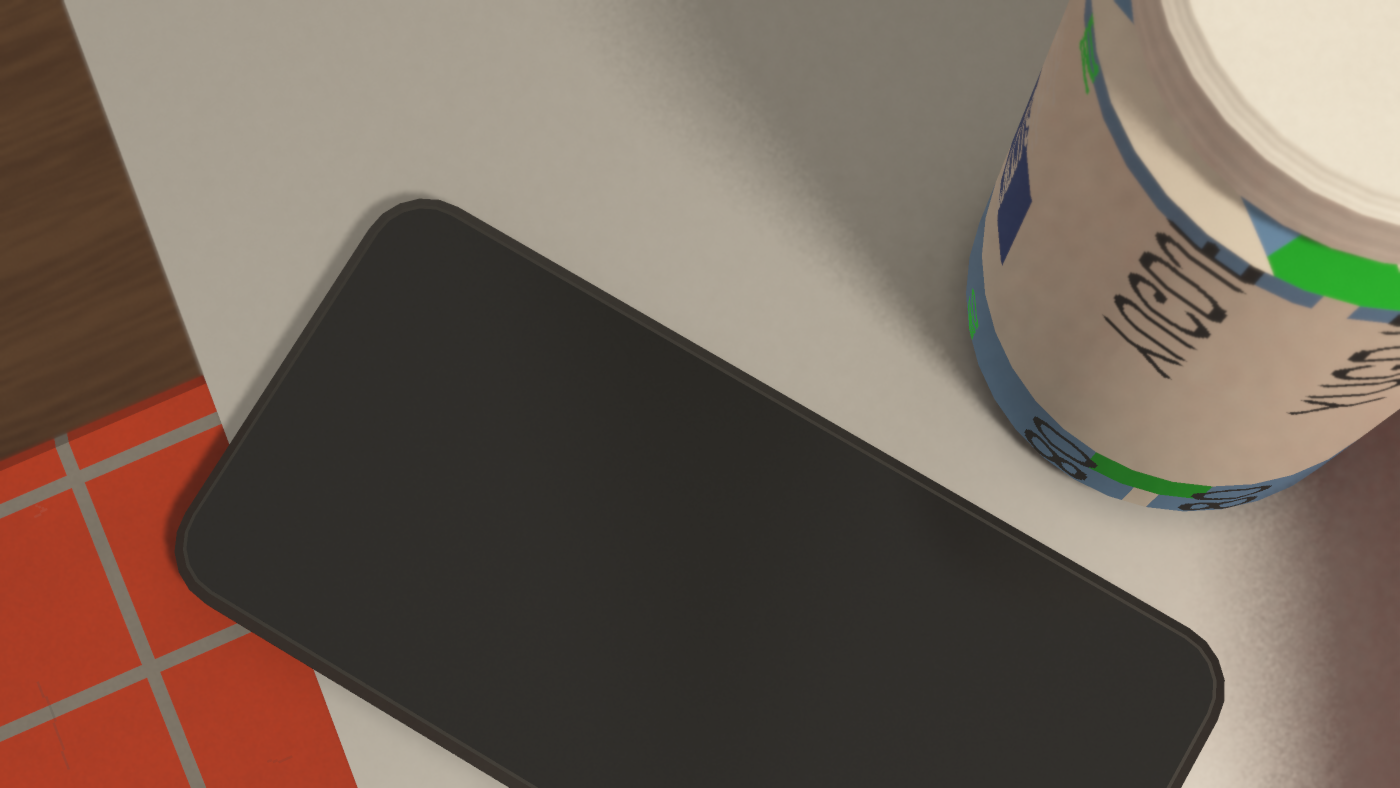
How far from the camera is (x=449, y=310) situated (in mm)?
353

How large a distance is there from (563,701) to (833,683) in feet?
0.125

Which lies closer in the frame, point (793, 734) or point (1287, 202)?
point (1287, 202)

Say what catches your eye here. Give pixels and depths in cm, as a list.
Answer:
- phone [653, 557]: 34.5 cm

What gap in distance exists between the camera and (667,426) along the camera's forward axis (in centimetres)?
34.9

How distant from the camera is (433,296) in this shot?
13.90 inches

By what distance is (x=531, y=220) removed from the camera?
1.195 ft

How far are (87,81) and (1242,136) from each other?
871 millimetres

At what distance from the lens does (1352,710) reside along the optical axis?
1.144 ft

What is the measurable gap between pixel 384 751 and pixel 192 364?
67.9 centimetres

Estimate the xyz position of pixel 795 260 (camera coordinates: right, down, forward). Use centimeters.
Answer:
(1.4, -2.0, 36.3)

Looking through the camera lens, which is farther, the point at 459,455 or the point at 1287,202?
the point at 459,455

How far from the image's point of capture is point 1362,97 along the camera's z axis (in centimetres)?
22.1

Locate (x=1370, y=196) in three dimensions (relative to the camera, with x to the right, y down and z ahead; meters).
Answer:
(0.061, -0.018, 0.219)

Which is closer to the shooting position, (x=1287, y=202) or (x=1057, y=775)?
(x=1287, y=202)

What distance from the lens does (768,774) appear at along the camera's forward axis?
33.8cm

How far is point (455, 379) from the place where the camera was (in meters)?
0.350
